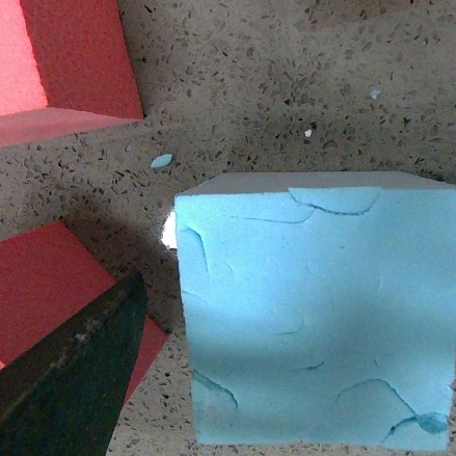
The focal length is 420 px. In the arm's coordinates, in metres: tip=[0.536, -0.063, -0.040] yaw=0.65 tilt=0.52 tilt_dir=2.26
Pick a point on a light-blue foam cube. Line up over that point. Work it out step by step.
Light-blue foam cube: at (321, 276)
Spot straight below the gripper: (317, 287)
Gap right in the image ≈ -0.001 m
Gap up in the image ≈ 0.005 m
Image right, in the arm's axes = (cos(yaw), sin(yaw)) = (cos(0.65), sin(0.65)) = (0.796, 0.605)
Image up, in the arm's axes = (-sin(yaw), cos(yaw)) = (-0.605, 0.796)
Move = gap right * image right + gap up * image up = -0.001 * (0.796, 0.605) + 0.005 * (-0.605, 0.796) = (-0.004, 0.003) m
Goal = tip + move = (0.536, -0.063) + (-0.004, 0.003) = (0.532, -0.060) m
Length of the move = sqrt((-0.004)^2 + 0.003^2) = 0.005 m
Lined up to begin with (within 0.02 m)? 0.005 < 0.02, so yes
